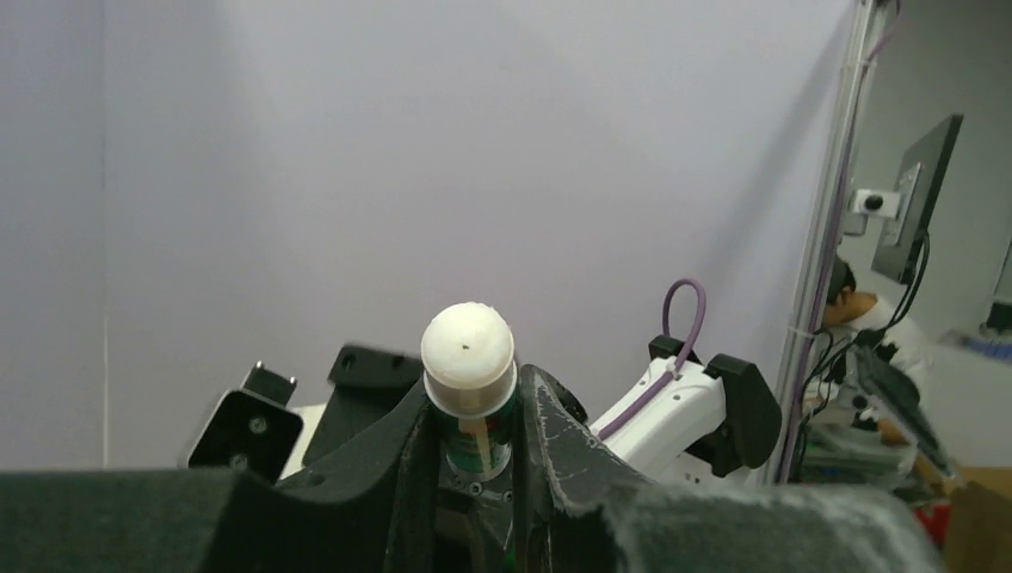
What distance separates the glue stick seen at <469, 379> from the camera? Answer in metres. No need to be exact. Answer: Maybe 0.10 m.
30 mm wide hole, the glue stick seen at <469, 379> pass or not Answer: yes
